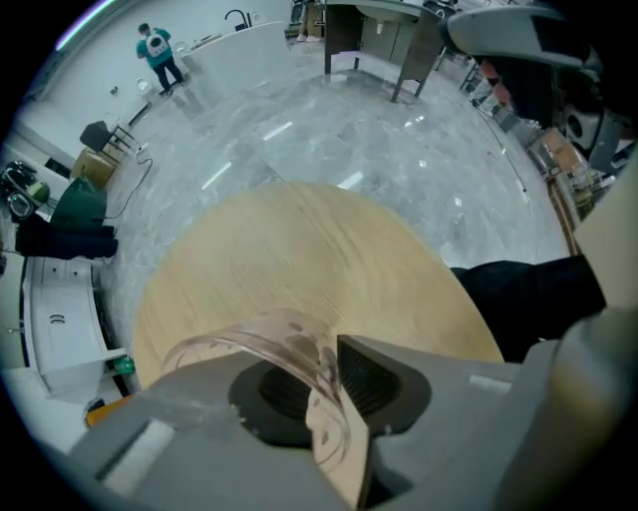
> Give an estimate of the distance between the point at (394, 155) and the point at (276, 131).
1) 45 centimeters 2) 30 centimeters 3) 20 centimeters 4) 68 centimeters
4)
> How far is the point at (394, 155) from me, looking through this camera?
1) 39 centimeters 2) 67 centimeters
2)
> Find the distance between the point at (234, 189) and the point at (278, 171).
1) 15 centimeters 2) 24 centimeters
2)
